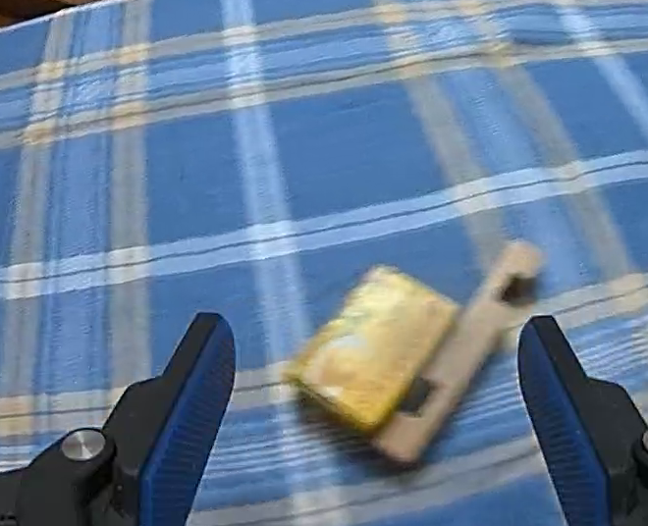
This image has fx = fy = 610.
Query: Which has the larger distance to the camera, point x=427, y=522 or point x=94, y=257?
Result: Point x=94, y=257.
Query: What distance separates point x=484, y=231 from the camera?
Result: About 18.7 centimeters.
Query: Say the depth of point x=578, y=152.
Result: About 20.1 centimeters.
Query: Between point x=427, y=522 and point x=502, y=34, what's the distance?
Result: About 19.2 centimeters.
